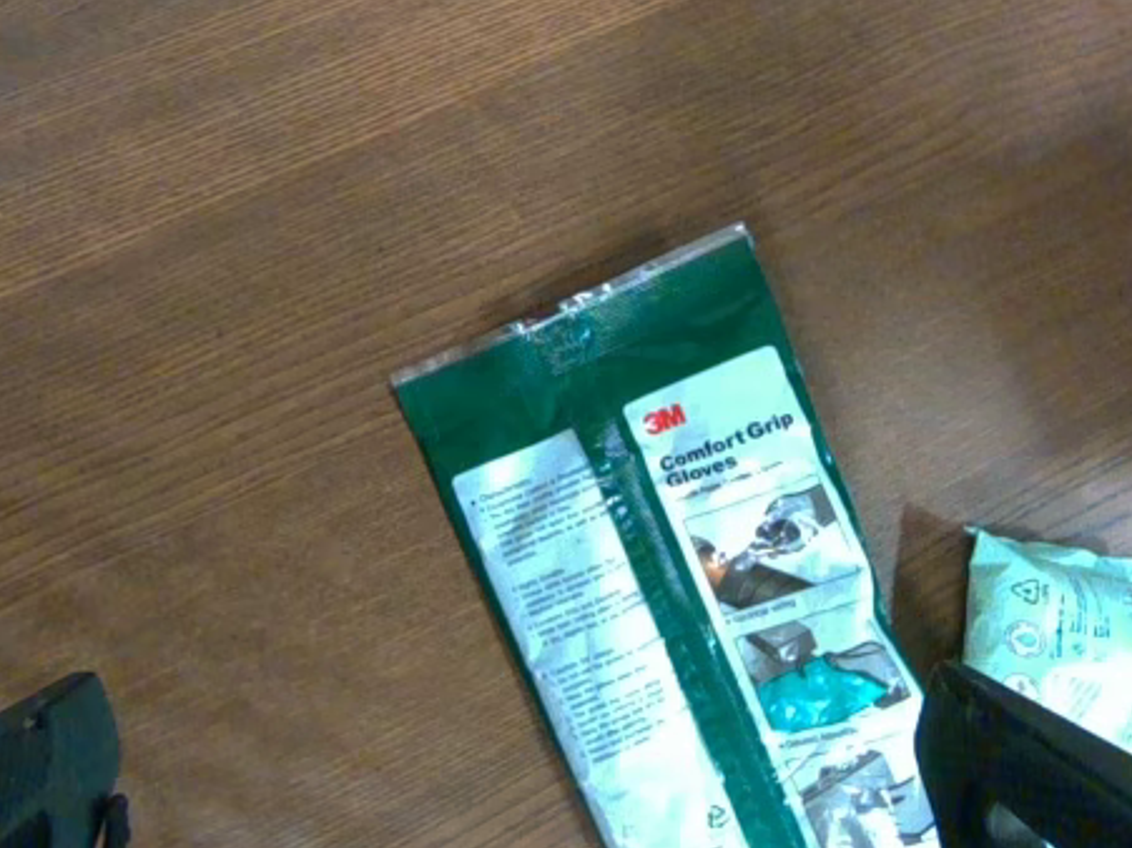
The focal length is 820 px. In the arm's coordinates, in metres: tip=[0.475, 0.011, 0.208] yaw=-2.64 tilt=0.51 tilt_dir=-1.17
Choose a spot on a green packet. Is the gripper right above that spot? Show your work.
Green packet: at (646, 498)
Spot straight below the gripper: (485, 547)
Error right in the picture ≈ 0.058 m
Error up in the picture ≈ 0.019 m
Picture right, in the arm's axes = (cos(yaw), sin(yaw)) = (cos(-2.64), sin(-2.64)) = (-0.877, -0.481)
Picture up, in the arm's axes = (-sin(yaw), cos(yaw)) = (0.481, -0.877)
Move = error right * picture right + error up * picture up = 0.058 * (-0.877, -0.481) + 0.019 * (0.481, -0.877) = (-0.042, -0.045) m
New position = tip + move = (0.475, 0.011) + (-0.042, -0.045) = (0.433, -0.034) m
Length of the move = sqrt((-0.042)^2 + (-0.045)^2) = 0.062 m
Lined up (within 0.02 m)? 0.062 >= 0.02, so no
